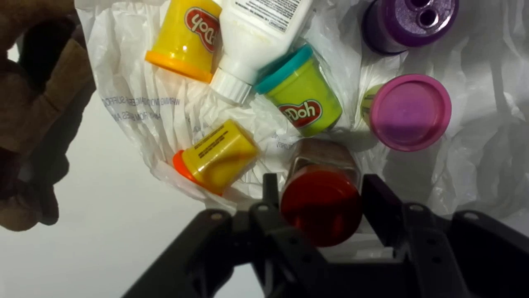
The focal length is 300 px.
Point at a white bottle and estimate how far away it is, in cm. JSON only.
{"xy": [254, 47], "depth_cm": 21.8}
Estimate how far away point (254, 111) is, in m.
0.253
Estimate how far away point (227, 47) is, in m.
0.223
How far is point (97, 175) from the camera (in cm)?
29.5
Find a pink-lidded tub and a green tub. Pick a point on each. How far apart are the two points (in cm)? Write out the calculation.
Pink-lidded tub: pixel (408, 114), depth ≈ 20.4 cm
Green tub: pixel (308, 93), depth ≈ 21.5 cm
Difference in the image plane ≈ 6.8 cm
Depth difference = 21.5 − 20.4 = 1.1 cm
Total distance = √(difference in the image plane² + depth difference²) = √(6.8² + 1.1²) = 6.9 cm
